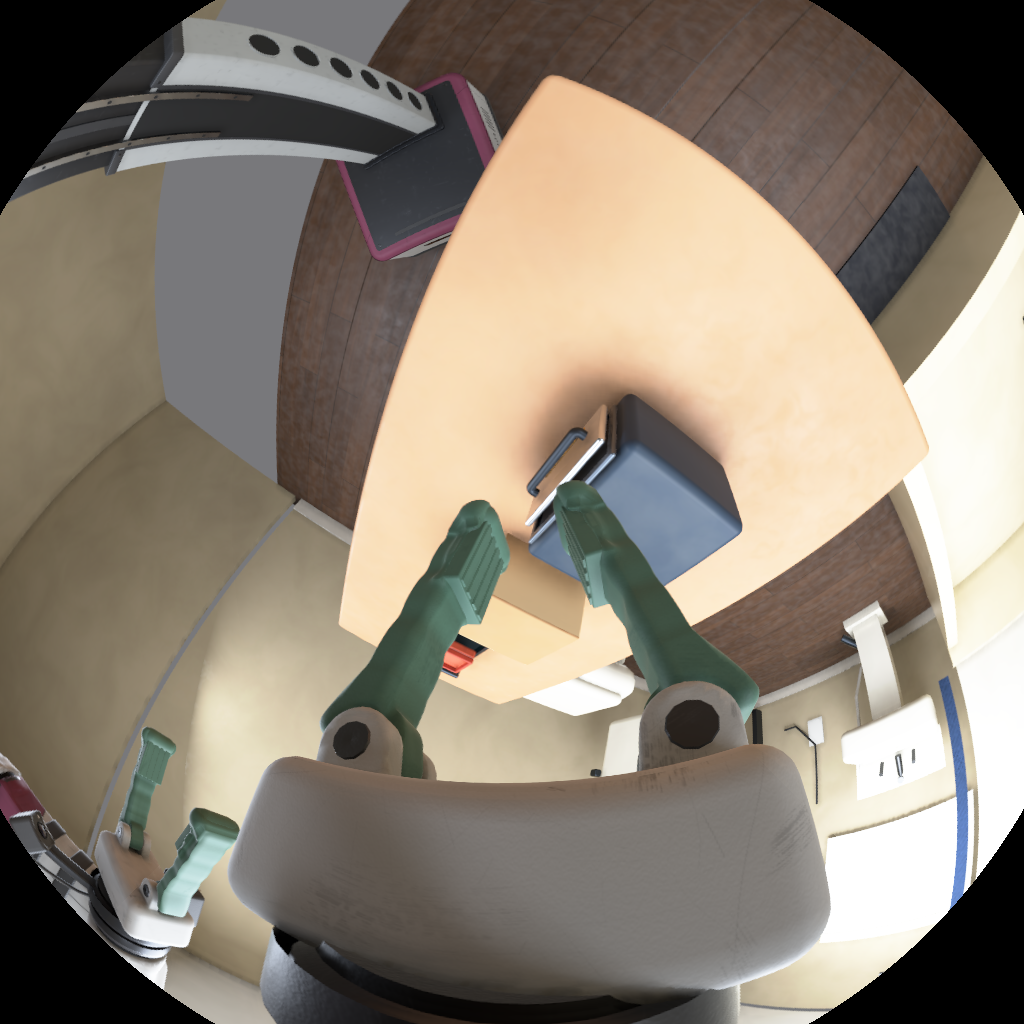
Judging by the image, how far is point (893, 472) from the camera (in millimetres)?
218

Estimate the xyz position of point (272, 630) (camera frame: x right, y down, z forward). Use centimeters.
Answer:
(-115.7, 57.3, 138.9)

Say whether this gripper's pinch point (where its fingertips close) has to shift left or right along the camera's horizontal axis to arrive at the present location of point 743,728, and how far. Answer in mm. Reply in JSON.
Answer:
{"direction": "right", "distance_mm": 30}

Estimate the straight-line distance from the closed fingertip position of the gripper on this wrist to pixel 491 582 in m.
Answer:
0.03

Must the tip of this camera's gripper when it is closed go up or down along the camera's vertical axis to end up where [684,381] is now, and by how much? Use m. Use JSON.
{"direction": "up", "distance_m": 0.110}

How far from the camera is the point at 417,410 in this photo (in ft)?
1.11

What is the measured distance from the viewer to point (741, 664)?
187.1 cm

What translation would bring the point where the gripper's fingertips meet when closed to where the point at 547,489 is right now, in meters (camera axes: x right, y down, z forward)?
(0.021, -0.023, 0.149)

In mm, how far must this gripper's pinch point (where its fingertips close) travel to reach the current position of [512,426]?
207

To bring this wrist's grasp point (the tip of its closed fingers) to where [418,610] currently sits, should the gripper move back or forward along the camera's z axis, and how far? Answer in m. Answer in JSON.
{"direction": "back", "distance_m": 0.041}

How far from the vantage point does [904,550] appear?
977mm

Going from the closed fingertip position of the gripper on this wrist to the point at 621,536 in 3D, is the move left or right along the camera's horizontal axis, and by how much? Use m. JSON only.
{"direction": "right", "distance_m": 0.025}

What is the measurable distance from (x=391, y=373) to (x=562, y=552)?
1.15 metres

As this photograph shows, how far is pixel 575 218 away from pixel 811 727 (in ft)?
9.97

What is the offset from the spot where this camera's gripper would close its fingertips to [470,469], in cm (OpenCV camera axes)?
(-5.1, -5.0, 23.6)

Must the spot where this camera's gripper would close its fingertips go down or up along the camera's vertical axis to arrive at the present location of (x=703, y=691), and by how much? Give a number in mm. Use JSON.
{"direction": "down", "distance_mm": 26}

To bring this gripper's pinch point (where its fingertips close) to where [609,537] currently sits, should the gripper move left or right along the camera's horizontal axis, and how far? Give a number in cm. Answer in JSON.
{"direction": "right", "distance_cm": 2.1}

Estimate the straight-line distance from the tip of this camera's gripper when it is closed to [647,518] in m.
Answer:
0.14

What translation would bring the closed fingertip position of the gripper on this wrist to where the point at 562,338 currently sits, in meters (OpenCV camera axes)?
(0.033, -0.142, 0.122)

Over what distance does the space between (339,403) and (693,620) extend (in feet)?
4.77
